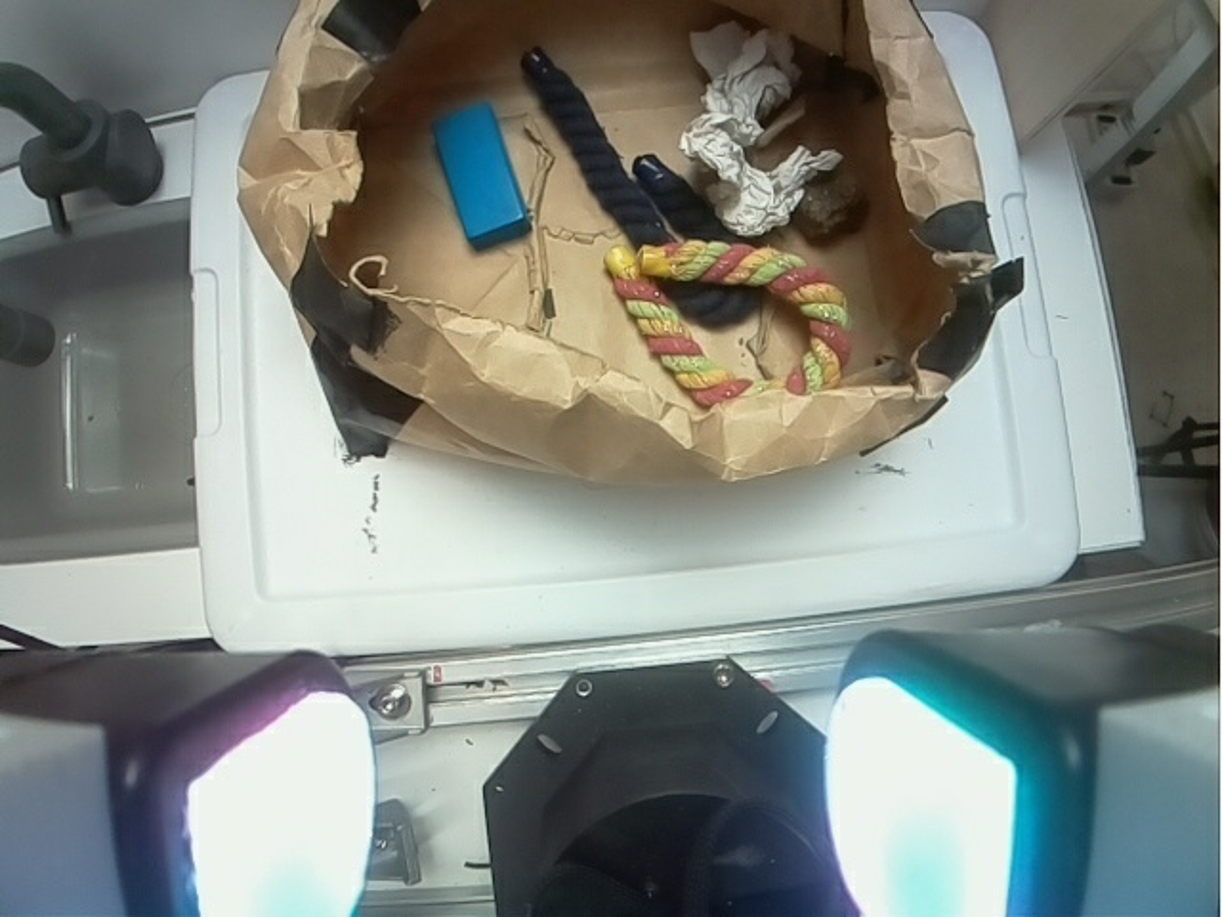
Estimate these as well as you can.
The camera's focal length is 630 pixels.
Using depth, how far is the blue block at [482, 172] from the paper basin at [556, 392]? A rough figure will do.
approx. 16 centimeters
how long is the blue block actually, not in the image
A rough figure will do.
approx. 7 centimeters
How much jaw opening does the blue block require? A rough figure will do.
approx. 3 centimeters
From this vantage point, how far off is the paper basin? A rough figure will do.
approx. 19 centimeters
